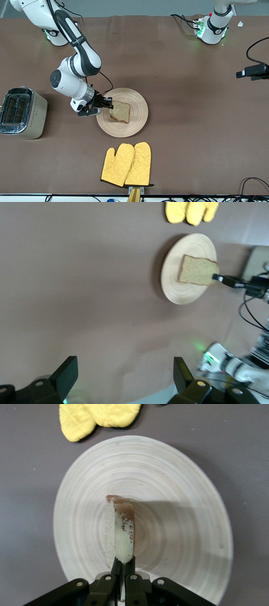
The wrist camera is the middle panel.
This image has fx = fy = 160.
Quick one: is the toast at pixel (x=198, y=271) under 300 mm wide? Yes
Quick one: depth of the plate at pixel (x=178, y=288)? Approx. 722 mm
